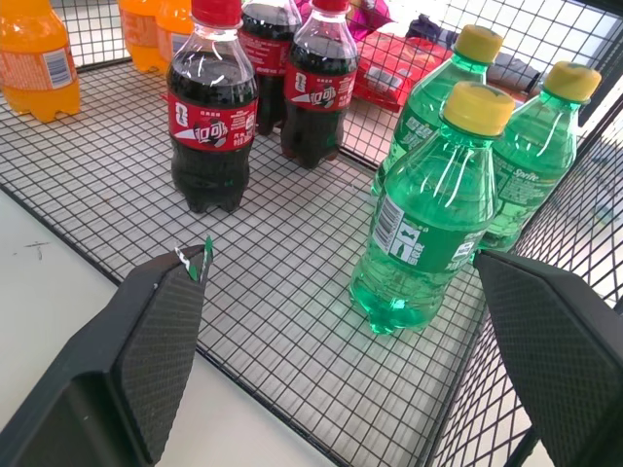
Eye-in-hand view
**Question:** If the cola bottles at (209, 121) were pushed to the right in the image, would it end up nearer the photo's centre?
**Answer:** yes

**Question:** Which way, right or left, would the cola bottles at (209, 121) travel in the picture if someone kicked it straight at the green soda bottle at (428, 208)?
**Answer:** right

